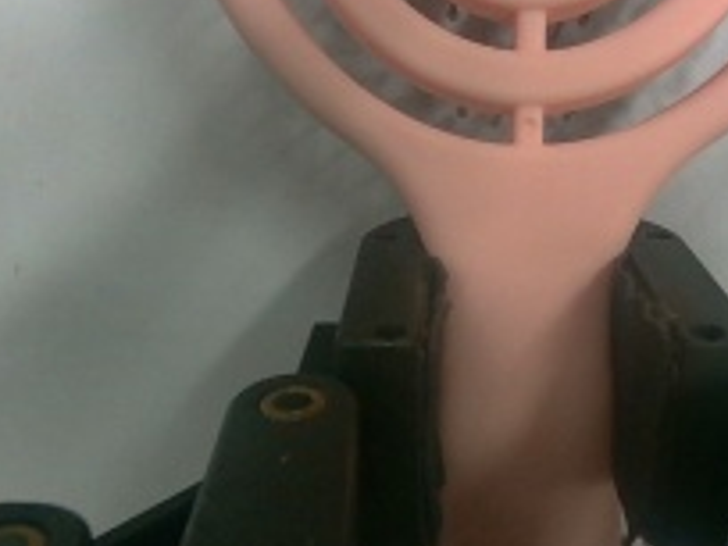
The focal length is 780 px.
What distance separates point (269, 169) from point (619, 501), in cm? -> About 6.6cm, straight-line.
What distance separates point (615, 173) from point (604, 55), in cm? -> About 1.1cm, straight-line.
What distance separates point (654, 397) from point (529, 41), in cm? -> About 3.4cm, straight-line.
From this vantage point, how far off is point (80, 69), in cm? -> The camera is 11.5cm from point (80, 69).
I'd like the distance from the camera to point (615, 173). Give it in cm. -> 7.3cm, roughly.
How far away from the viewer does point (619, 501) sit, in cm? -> I'd estimate 7.6cm.
